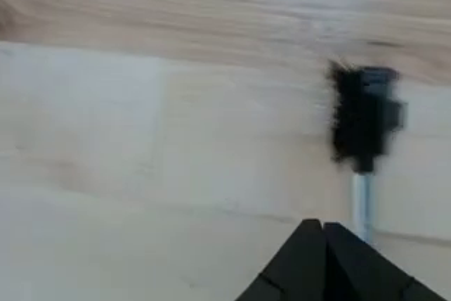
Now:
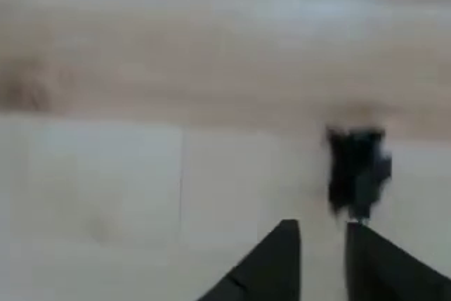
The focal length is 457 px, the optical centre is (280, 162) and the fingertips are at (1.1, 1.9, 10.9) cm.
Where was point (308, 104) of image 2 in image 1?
[308, 39]
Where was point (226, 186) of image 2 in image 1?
[213, 130]
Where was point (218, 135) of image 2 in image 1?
[205, 72]
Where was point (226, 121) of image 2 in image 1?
[215, 56]
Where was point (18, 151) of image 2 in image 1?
out of view
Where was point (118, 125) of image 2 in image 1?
[93, 57]
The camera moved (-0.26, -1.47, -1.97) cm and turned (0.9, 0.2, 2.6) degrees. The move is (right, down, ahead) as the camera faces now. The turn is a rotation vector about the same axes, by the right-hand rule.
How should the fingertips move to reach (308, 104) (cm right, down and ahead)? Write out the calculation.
Same point in image 1: (308, 39)
Lens distortion: small
With the camera's turn undone = (308, 39) rotated by (-0.9, -0.2, -2.6) degrees = (301, 46)
Disparity in y = 46 - 104 = -58 px
Pixels from centre = 46 - 162 = -116 px
Depth = (focal length * move down - pixels from centre * move ahead) / disparity = (457 * (-1.47) - (-116) * (-1.97)) / (-58) = (-671.79 - 228.52) / (-58) = -900.31 / (-58) = 15.5 cm
Right of the camera = (x - centre x) * depth / focal length = (308 - 280) * 15.5 / 457 = 0.9 cm
Down from the camera = (y - centre y) * depth / focal length = (104 - 162) * 15.5 / 457 = -2.0 cm
From the fingertips = (right, down, depth) - fingertips = (0.9, -2.0, 15.5) - (1.1, 1.9, 10.9) = (-0.2, -3.9, 4.6) cm
Is that point where the fingertips would close? no
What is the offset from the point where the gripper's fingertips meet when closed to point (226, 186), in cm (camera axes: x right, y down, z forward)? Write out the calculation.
Same point in image 1: (213, 130)
Lens distortion: small
With the camera's turn undone = (213, 130) rotated by (-0.9, -0.2, -2.6) degrees = (210, 140)
Disparity in y = 140 - 186 = -46 px
Pixels from centre = 140 - 162 = -22 px
Depth = (focal length * move down - pixels from centre * move ahead) / disparity = (457 * (-1.47) - (-22) * (-1.97)) / (-46) = (-671.79 - 43.34) / (-46) = -715.13 / (-46) = 15.5 cm
Right of the camera = (x - centre x) * depth / focal length = (226 - 280) * 15.5 / 457 = -1.8 cm
Down from the camera = (y - centre y) * depth / focal length = (186 - 162) * 15.5 / 457 = 0.8 cm
From the fingertips = (right, down, depth) - fingertips = (-1.8, 0.8, 15.5) - (1.1, 1.9, 10.9) = (-2.9, -1.1, 4.6) cm
Is that point where the fingertips would close? no
